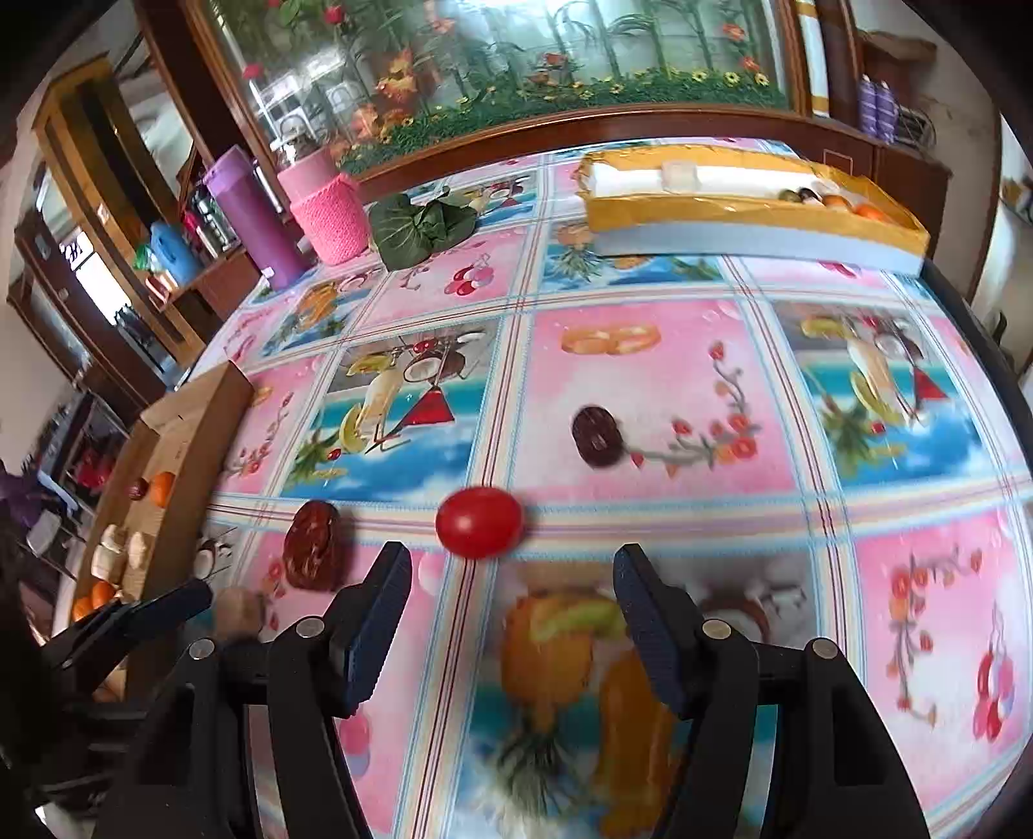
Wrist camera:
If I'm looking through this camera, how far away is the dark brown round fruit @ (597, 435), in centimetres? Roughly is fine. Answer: about 16 cm
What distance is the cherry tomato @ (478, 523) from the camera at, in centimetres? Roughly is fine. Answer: about 14 cm
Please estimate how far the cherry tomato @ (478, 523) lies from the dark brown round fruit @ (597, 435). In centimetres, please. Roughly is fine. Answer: about 6 cm
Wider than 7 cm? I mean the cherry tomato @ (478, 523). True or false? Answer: false
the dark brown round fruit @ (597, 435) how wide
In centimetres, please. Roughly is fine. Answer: about 2 cm
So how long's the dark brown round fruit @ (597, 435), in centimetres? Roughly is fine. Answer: about 3 cm
